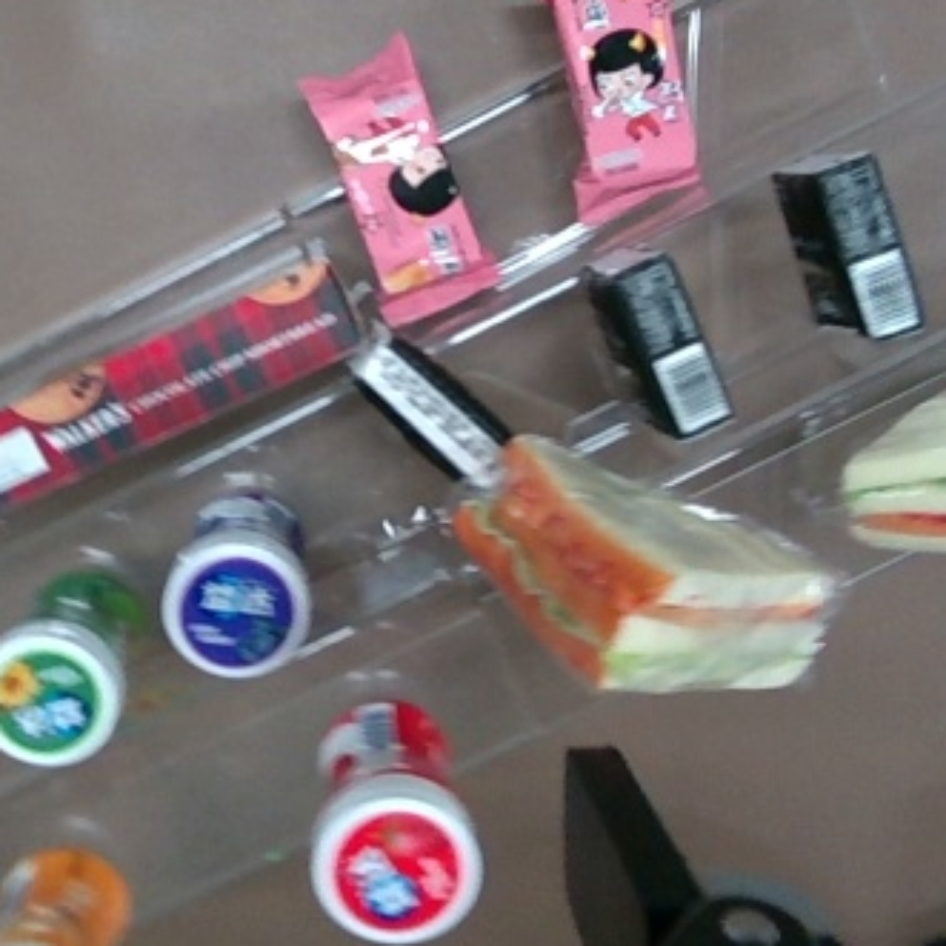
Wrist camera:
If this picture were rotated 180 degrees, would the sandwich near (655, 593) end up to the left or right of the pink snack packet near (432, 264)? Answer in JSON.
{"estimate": "left"}
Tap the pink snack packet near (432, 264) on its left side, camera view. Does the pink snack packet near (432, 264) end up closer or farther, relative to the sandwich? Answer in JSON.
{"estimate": "closer"}
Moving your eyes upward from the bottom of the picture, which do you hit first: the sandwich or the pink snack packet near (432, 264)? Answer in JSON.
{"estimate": "the sandwich"}
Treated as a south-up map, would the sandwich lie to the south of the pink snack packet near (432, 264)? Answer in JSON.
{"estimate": "no"}
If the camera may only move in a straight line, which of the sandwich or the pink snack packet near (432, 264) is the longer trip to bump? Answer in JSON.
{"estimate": "the pink snack packet"}
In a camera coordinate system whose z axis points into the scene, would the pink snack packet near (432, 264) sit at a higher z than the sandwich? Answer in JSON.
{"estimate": "yes"}
